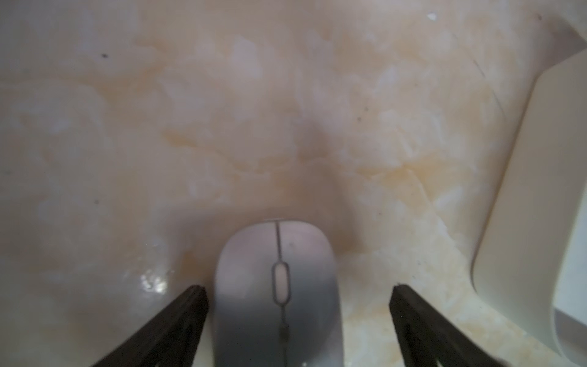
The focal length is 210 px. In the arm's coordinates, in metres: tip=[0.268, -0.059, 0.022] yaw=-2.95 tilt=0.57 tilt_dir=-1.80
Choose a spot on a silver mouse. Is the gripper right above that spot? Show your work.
Silver mouse: at (276, 286)
Where the gripper would land: (295, 297)
Offset right in the picture ≈ -0.011 m
Offset up in the picture ≈ 0.008 m
Picture right, in the arm's axes = (cos(yaw), sin(yaw)) = (cos(-2.95), sin(-2.95)) = (-0.982, -0.190)
Picture up, in the arm's axes = (-sin(yaw), cos(yaw)) = (0.190, -0.982)
Move = offset right × picture right + offset up × picture up = -0.011 × (-0.982, -0.190) + 0.008 × (0.190, -0.982) = (0.012, -0.006) m
New position = tip + move = (0.268, -0.059) + (0.012, -0.006) = (0.280, -0.065) m
Distance to move = √(0.012² + (-0.006)²) = 0.013 m
Lined up (within 0.02 m)? 0.013 < 0.02, so yes
